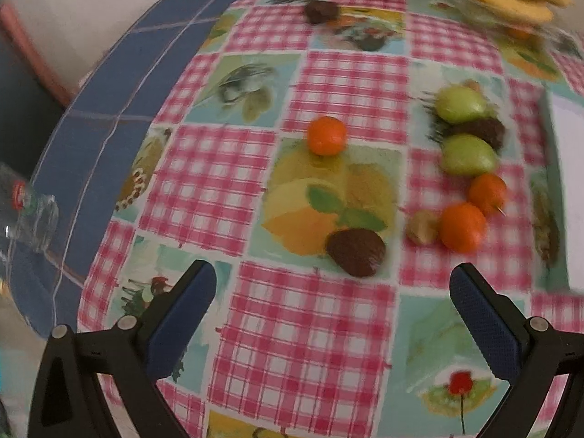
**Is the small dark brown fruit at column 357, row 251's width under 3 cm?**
Nope.

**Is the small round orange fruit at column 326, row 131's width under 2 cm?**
Nope.

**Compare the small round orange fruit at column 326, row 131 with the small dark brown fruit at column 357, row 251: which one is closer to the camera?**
Looks like the small dark brown fruit.

